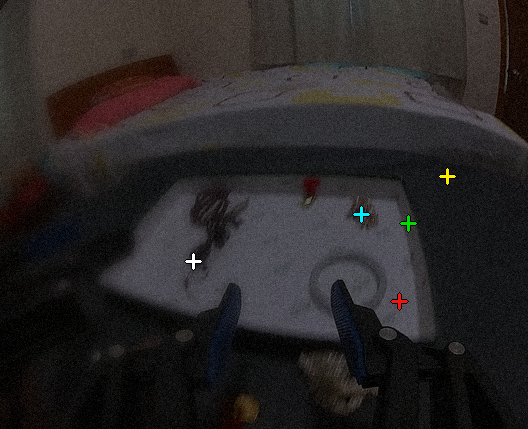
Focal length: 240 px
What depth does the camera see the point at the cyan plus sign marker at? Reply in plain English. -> Roughly 0.254 meters from the viewpoint.
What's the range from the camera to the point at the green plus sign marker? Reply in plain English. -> That's 0.224 meters.
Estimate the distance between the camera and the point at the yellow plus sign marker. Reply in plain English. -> Roughly 0.326 meters from the viewpoint.
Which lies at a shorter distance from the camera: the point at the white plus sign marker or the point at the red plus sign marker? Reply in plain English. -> It's the point at the red plus sign marker.
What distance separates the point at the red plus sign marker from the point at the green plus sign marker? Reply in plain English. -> Close to 0.092 meters.
